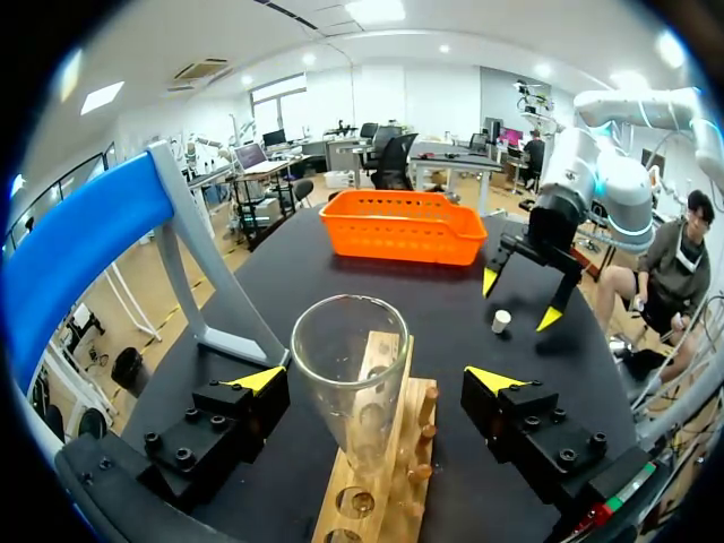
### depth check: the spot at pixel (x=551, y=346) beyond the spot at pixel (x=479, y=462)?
Yep.

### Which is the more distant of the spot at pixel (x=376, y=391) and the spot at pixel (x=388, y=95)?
The spot at pixel (x=388, y=95), by depth.

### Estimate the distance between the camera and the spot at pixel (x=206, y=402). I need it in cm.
Maybe 5.6 centimetres.

